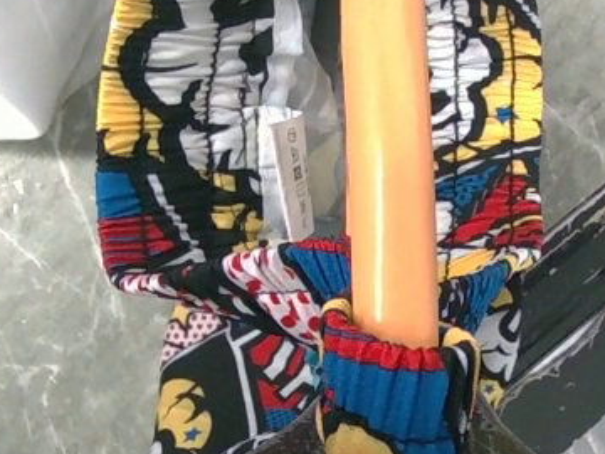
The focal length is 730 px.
the point at x=194, y=12 camera distance: 19.6 cm
the point at x=42, y=37 camera distance: 34.0 cm
the point at x=88, y=311 camera distance: 44.5 cm
the point at x=315, y=9 camera distance: 20.7 cm
the point at x=135, y=416 camera distance: 44.1 cm
the point at x=78, y=453 camera distance: 44.1 cm
